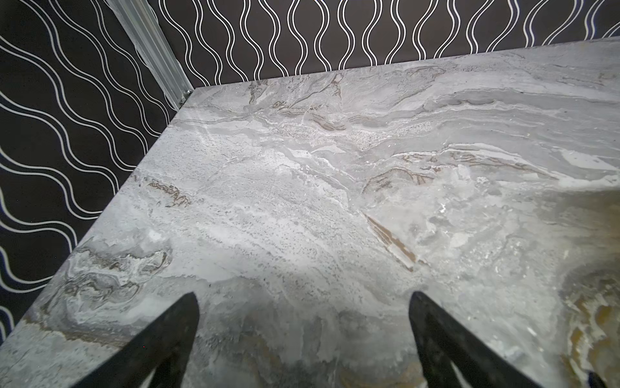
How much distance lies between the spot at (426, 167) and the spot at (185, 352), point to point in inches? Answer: 8.7
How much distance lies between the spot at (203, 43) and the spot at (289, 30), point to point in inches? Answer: 6.4
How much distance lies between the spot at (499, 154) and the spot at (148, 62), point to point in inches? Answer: 21.3
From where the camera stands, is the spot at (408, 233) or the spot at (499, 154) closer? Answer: spot at (408, 233)
